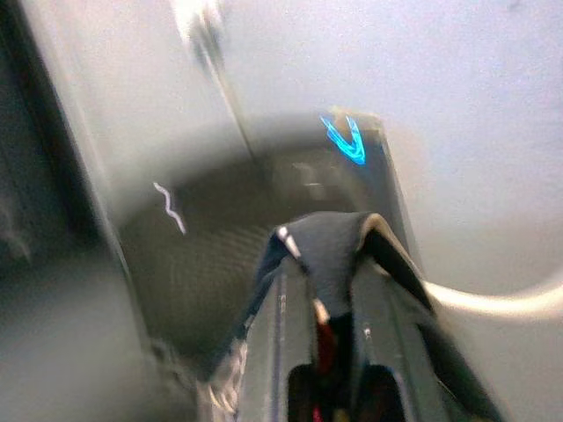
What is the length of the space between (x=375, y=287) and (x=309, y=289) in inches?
0.59

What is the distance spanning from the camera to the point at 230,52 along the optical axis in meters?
0.597

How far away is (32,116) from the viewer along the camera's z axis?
84.6 centimetres

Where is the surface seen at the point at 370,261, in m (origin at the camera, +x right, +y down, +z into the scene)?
(0.022, 0.014, 0.089)

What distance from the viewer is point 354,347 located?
0.241 ft

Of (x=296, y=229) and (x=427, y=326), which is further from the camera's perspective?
(x=296, y=229)

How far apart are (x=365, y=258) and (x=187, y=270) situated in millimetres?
456

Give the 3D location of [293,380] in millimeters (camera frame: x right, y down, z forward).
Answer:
(2, 32, 65)

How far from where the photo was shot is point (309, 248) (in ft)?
0.297

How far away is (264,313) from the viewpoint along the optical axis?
76mm

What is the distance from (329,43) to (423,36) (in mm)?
127

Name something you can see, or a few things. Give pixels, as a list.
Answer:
- dark tinted lid (263, 229)

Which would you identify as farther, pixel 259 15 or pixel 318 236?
pixel 259 15

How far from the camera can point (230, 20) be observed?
1.936 feet

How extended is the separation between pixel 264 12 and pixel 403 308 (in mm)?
582

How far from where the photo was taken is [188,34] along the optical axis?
636mm

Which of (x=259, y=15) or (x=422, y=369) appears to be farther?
(x=259, y=15)

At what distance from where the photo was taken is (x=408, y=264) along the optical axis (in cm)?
10.1
